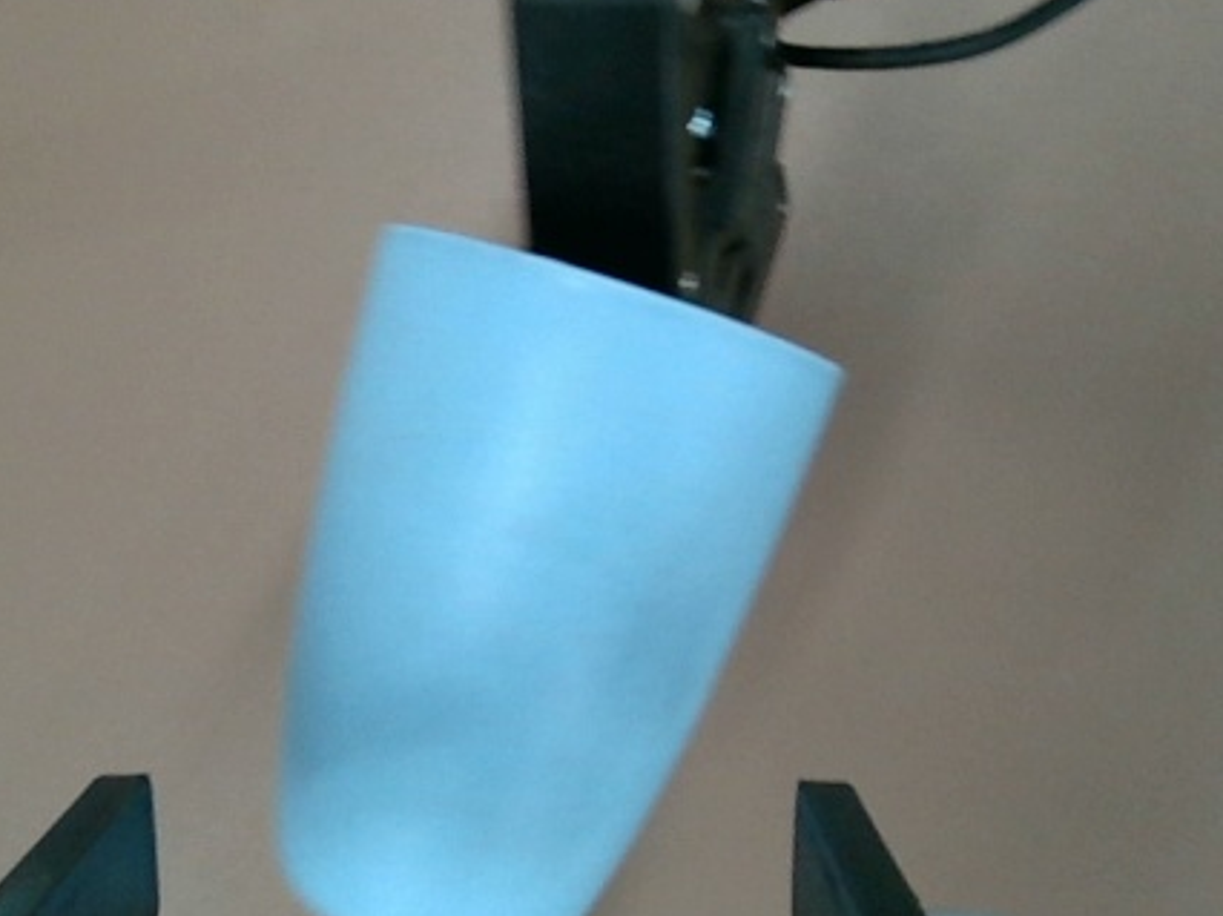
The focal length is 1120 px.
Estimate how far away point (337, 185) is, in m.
0.53
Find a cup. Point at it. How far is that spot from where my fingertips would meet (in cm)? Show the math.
Where the fingertips would meet: pixel (473, 849), depth ~ 16.4 cm
Cup: pixel (569, 452), depth ~ 15.8 cm
Ahead = object depth - fingertip depth = 15.8 - 16.4 = -0.6 cm
Right of the fingertips ~ 1.4 cm
Down from the fingertips ~ -5.9 cm
Total distance = sqrt(ahead**2 + right**2 + down**2) = sqrt((-0.6)**2 + 1.4**2 + (-5.9)**2) = 6.1 cm
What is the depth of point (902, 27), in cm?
55.0
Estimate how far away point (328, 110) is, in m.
0.54
